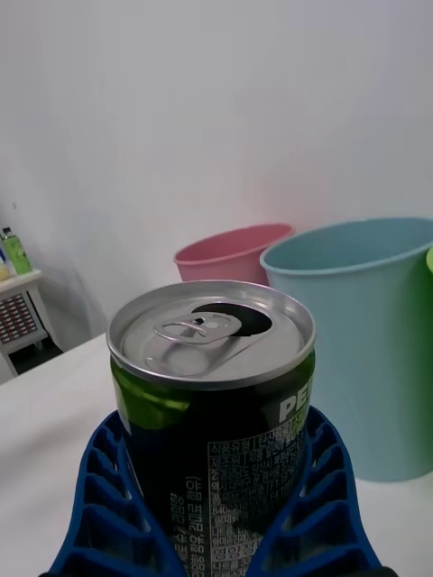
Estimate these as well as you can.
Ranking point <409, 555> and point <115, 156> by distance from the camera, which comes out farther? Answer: point <115, 156>
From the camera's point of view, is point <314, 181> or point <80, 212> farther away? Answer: point <80, 212>
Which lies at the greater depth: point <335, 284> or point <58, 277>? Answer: point <58, 277>
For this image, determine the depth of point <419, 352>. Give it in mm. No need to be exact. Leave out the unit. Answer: 290
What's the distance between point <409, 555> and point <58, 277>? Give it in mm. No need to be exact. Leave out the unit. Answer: 1821
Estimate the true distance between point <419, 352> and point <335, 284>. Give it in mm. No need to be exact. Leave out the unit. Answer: 96
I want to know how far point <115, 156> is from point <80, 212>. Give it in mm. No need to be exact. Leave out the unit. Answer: 405
